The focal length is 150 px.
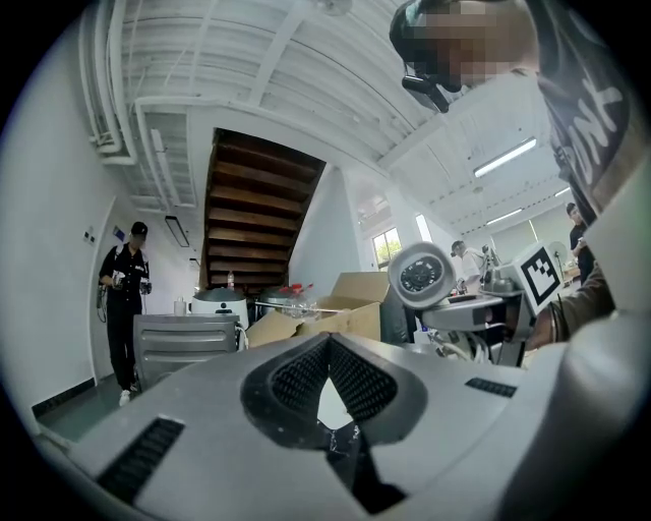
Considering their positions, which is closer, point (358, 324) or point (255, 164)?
point (358, 324)

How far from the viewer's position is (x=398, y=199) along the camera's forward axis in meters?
1.955

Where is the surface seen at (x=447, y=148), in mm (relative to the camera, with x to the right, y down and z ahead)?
(1730, -1631, 1588)

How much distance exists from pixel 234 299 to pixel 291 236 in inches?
51.44

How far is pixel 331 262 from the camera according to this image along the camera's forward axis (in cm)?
173.2

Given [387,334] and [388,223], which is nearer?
[387,334]

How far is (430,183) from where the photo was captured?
7.789ft

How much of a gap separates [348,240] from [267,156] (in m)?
1.277

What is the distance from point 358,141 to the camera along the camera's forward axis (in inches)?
62.35

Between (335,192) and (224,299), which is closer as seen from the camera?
(224,299)

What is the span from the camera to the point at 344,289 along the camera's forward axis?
1360 mm

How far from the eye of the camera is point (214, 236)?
169.9 centimetres

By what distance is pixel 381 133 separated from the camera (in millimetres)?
1479

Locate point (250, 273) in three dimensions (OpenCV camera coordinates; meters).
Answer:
(-1.335, 0.225, 2.500)

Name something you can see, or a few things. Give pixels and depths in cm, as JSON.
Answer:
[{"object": "wooden staircase", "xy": [253, 213], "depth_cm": 186.3}]

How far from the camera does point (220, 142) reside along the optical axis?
113.4 centimetres

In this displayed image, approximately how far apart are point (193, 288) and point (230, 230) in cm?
344.8

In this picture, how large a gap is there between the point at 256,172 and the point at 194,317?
5.349ft
